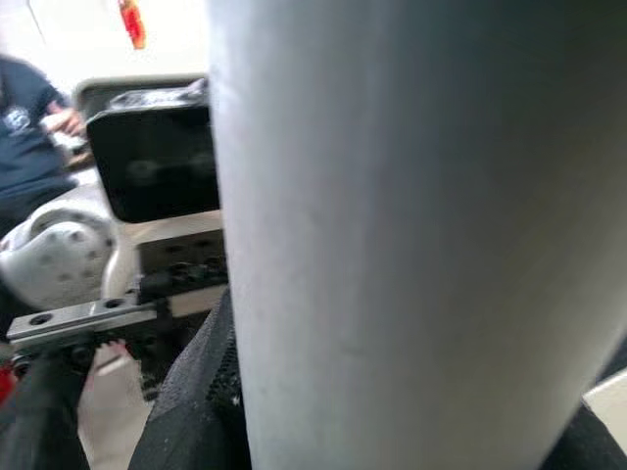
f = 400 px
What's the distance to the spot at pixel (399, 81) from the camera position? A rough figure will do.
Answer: Roughly 44 millimeters from the viewpoint.
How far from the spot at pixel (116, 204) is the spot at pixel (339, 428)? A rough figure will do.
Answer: 86 millimeters
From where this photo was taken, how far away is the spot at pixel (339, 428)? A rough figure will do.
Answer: It's 61 millimeters away.
